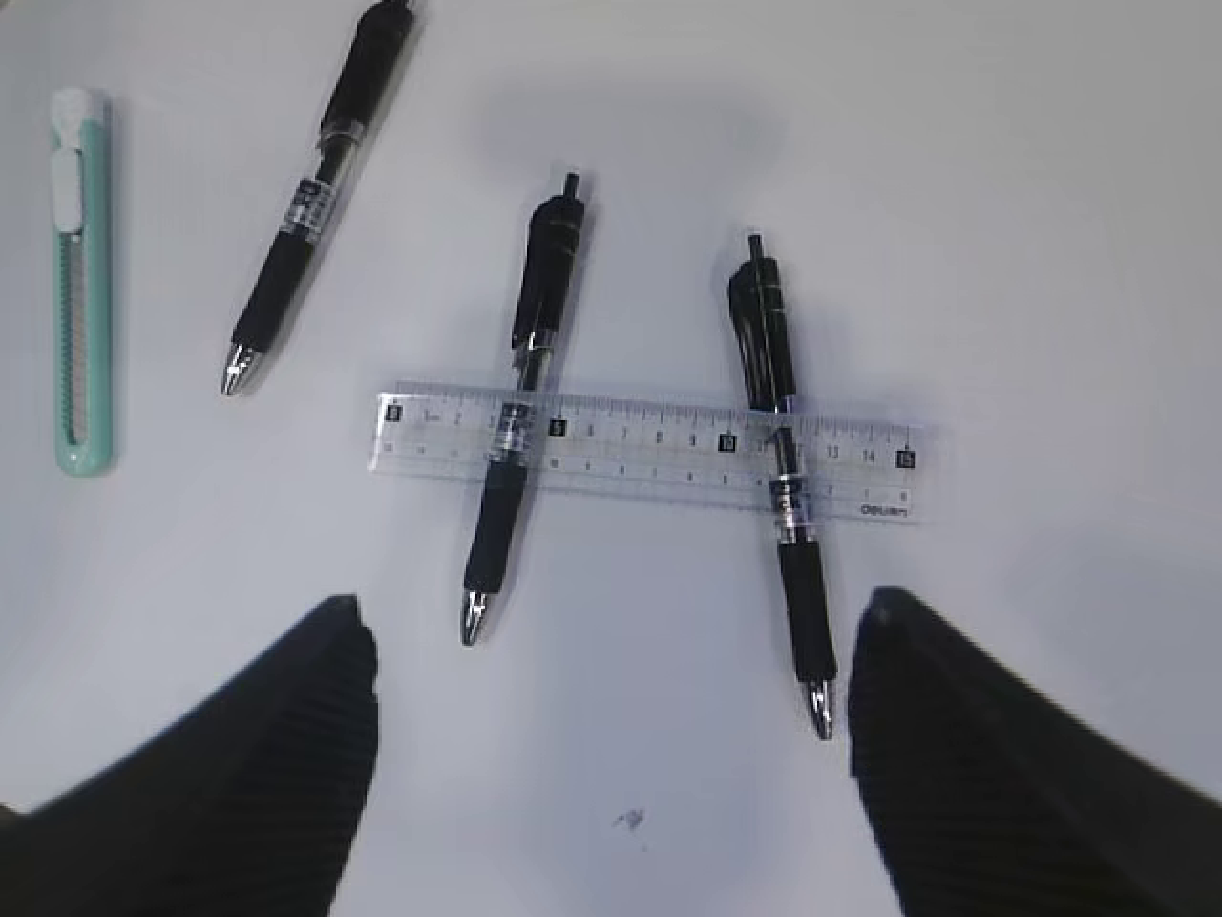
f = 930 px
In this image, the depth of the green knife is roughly thirty centimetres.
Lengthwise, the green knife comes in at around thirteen centimetres.
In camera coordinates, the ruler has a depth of twenty-seven centimetres.
